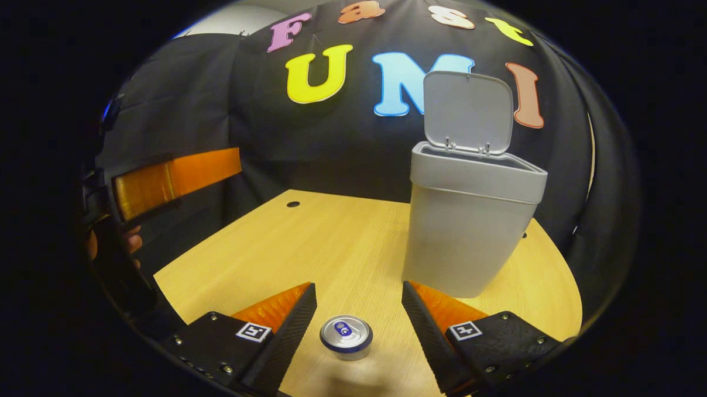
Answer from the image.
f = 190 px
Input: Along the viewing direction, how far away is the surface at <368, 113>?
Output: Looks like 56.4 centimetres.
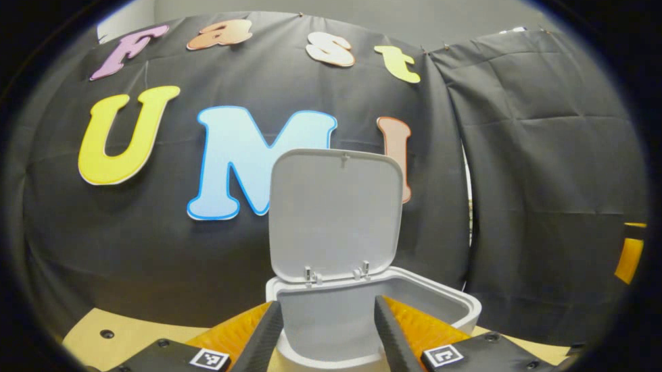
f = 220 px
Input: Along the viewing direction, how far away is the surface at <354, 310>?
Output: Looks like 29.2 centimetres.
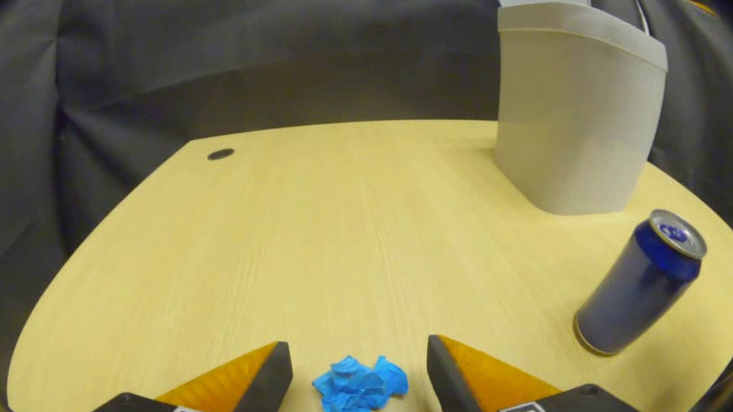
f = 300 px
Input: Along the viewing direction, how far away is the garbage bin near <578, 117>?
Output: Looks like 25.8 centimetres.
